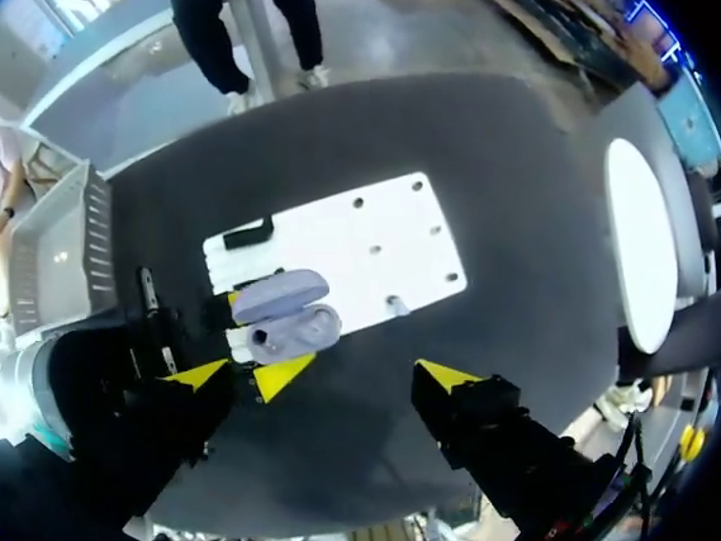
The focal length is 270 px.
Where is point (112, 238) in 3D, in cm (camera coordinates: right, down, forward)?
(-37.9, -5.1, 27.9)

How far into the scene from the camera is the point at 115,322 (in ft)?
0.872

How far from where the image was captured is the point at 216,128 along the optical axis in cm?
31.5

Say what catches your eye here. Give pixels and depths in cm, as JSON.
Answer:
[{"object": "case", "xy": [293, 335], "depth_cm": 12.3}]

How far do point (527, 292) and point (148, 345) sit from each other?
421mm

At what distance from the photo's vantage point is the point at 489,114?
358mm

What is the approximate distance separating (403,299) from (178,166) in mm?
363

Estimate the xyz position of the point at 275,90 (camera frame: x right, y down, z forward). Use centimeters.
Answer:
(-38.5, -87.1, 103.2)

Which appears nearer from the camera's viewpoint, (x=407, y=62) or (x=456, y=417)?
(x=456, y=417)

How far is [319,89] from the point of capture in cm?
33.7

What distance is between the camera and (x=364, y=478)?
28.0 centimetres

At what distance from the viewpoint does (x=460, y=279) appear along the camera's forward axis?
31.6 cm

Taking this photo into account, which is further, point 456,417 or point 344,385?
point 344,385

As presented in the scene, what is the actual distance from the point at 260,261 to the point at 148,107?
1.734 meters

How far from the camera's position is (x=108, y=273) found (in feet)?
0.847

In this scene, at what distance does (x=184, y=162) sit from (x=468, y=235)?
16.08 inches

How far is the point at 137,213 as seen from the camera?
289 millimetres

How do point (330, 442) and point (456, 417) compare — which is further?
point (330, 442)
